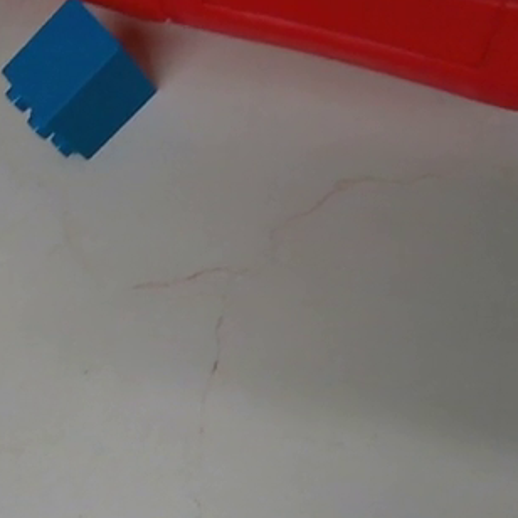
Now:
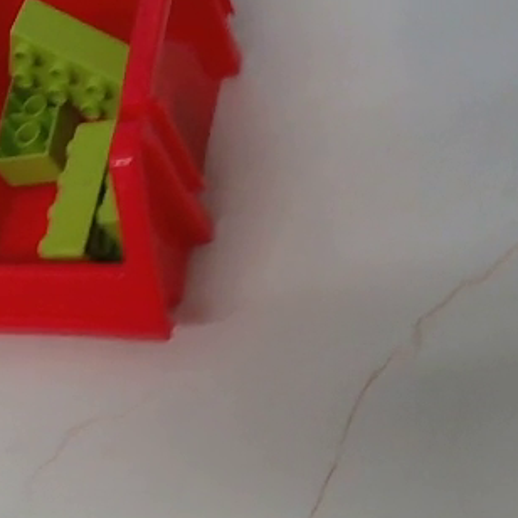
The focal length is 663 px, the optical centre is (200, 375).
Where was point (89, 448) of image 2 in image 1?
[364, 211]
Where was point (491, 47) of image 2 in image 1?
out of view
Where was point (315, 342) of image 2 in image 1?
out of view
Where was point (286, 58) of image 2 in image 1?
out of view
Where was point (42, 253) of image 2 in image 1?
out of view
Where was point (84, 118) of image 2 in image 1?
out of view
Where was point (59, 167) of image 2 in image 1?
out of view
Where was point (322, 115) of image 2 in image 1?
out of view
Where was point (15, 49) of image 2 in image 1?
out of view
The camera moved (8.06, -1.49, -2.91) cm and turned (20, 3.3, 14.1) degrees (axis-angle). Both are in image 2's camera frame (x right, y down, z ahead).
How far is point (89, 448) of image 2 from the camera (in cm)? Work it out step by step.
Match in image 1: (364, 211)
Lens distortion: small
With the camera's turn undone = (364, 211) rotated by (-20, -3.3, -14.1) degrees = (304, 415)
Shift in x = 304 - 89 = 215 px
Pixels from centre = 304 - 200 = 104 px
Depth = (focal length · move right - pixels from centre · move ahead) / shift = (663 · 8.06 - 104 · (-2.91)) / 215 = (5343.78 - (-302.64)) / 215 = 5646.42 / 215 = 26.3 cm
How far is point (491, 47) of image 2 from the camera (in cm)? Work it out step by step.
Match in image 1: out of view, so can't triangulate
Depth ≈ 26.4 cm
